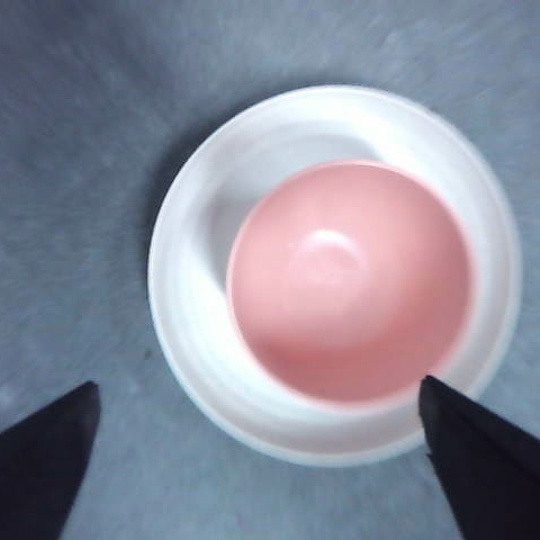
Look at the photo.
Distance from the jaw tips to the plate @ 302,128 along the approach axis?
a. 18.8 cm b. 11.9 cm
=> a
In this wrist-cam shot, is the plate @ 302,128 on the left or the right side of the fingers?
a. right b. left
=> a
